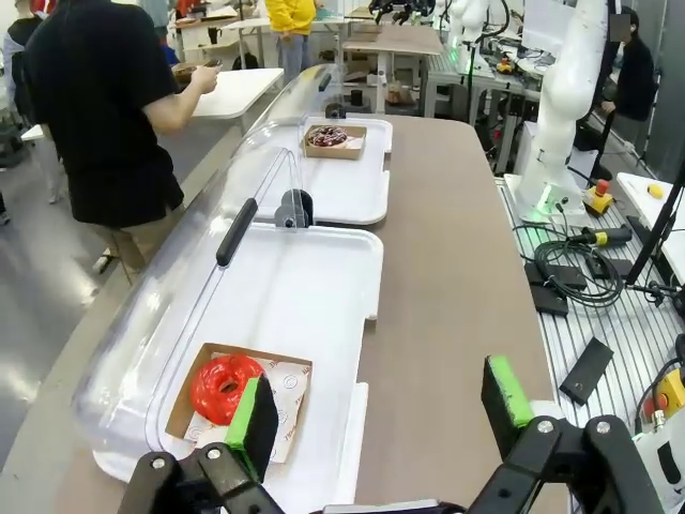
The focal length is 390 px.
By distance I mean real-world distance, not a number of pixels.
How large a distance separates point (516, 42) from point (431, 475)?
3.52 meters

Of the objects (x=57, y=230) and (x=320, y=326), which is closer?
(x=320, y=326)

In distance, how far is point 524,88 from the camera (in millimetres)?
2112

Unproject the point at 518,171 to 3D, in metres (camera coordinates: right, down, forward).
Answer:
(1.160, -0.594, 2.318)

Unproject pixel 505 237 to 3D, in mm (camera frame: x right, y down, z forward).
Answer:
(300, -46, 665)

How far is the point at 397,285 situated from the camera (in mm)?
579

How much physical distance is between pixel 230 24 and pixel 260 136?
2.86 meters

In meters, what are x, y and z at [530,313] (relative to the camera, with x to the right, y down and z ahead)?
(0.285, 0.076, 0.536)

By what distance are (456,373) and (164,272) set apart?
1.198ft

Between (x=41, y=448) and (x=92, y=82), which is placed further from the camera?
(x=41, y=448)

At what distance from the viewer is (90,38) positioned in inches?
21.96

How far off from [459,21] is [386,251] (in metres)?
2.43

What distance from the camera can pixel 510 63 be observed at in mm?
2287

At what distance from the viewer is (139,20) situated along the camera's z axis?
61.7 cm

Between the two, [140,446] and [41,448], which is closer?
[140,446]

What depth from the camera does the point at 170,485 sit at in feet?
0.29

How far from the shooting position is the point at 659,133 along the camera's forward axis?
2576mm

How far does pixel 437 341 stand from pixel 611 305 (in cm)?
52.6

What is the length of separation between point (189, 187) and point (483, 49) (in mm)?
2447

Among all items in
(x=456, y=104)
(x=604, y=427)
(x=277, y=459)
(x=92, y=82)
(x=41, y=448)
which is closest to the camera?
(x=604, y=427)

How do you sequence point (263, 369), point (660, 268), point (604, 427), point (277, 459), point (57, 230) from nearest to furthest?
point (604, 427) → point (277, 459) → point (263, 369) → point (660, 268) → point (57, 230)

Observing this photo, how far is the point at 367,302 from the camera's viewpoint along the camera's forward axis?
0.52 meters

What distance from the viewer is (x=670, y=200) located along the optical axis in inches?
20.46
